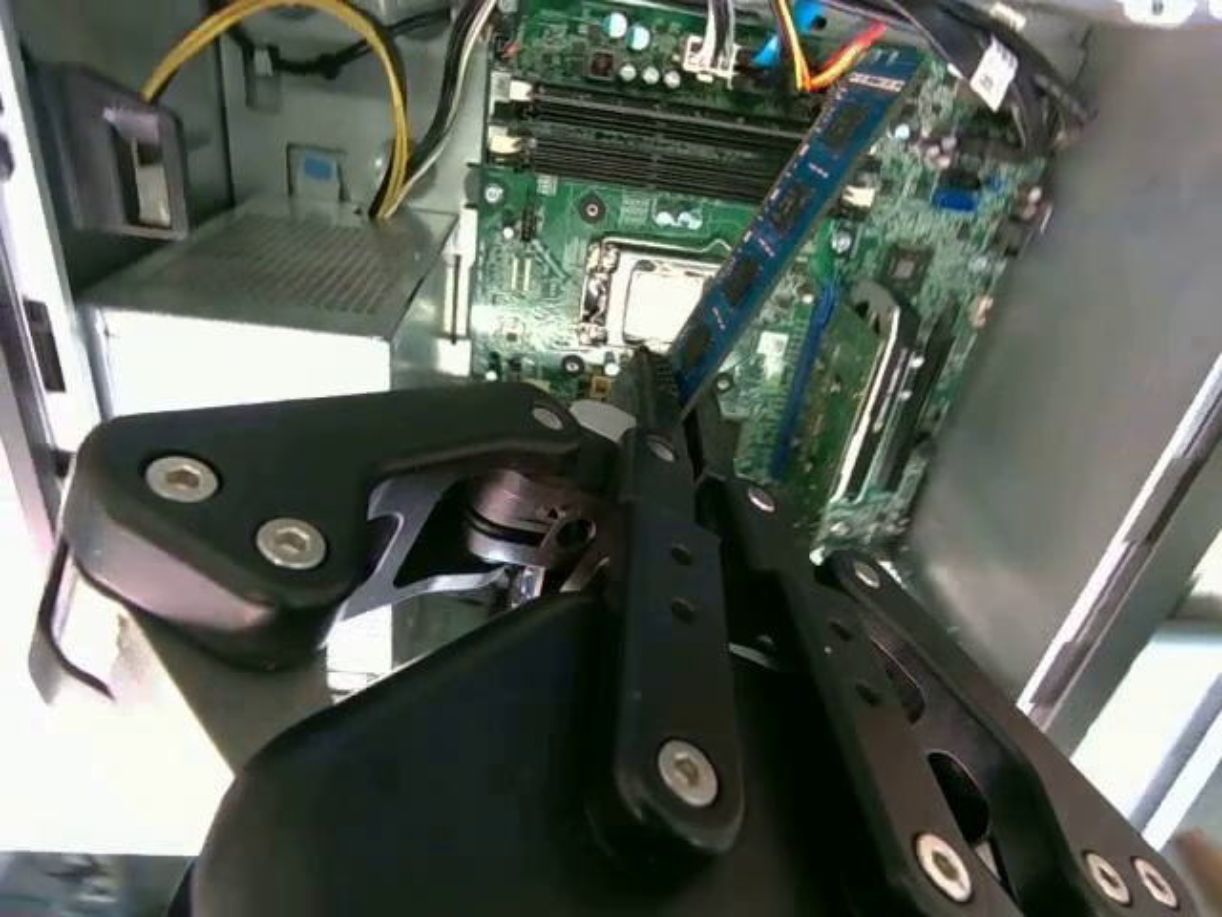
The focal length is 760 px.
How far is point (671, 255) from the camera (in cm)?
33.9
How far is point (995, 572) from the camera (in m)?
0.343
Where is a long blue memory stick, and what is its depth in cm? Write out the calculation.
Pixel: (860, 106)
Edges: (676, 379), (897, 49)
Apparent size = √((897 − 676)² + (379 − 49)²) = 397 px
Physical size ≈ 7.6 cm
Depth = focal length × physical size ÷ apparent size = 760 × 7.6 ÷ 397 = 14.5 cm
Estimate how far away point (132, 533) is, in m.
0.068
